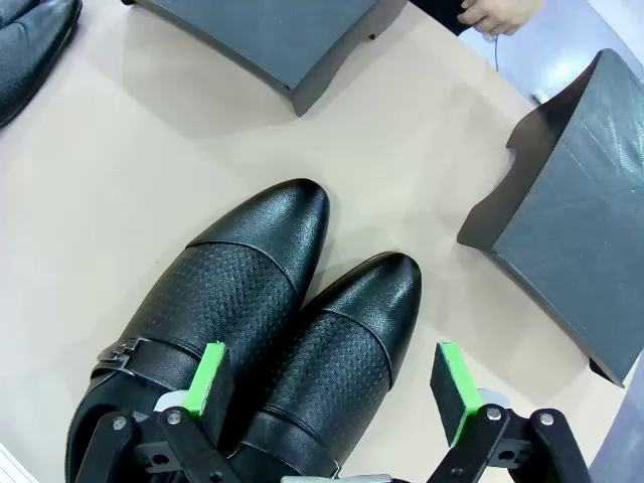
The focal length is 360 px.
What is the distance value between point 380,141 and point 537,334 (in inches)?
9.12

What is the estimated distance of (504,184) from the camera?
274 mm

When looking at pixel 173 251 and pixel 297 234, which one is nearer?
pixel 297 234

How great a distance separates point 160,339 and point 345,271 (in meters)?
0.147

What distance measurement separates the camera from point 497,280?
297mm

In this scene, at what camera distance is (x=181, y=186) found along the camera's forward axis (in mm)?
265

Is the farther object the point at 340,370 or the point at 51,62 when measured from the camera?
the point at 51,62

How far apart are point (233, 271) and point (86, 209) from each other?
148 mm

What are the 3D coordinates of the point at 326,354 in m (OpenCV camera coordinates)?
(0.002, 0.061, 0.205)

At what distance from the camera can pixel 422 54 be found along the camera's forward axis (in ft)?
1.040

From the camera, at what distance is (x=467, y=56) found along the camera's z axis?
0.327 m

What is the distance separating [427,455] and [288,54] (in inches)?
12.95

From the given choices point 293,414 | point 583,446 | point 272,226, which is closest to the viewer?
point 293,414

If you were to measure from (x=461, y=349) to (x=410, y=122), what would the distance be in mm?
201

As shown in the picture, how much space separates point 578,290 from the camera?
0.234 m

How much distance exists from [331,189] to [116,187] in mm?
173

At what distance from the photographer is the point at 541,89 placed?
4.723 feet

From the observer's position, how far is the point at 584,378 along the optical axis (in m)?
0.303

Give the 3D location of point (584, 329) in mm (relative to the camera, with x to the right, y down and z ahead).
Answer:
(211, 65, 236)

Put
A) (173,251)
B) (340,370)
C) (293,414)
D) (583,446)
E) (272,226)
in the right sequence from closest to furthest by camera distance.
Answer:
(293,414) < (340,370) < (272,226) < (173,251) < (583,446)

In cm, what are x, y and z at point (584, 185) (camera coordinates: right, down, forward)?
(20.3, -4.9, 23.0)

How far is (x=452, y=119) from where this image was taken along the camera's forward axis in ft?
1.022
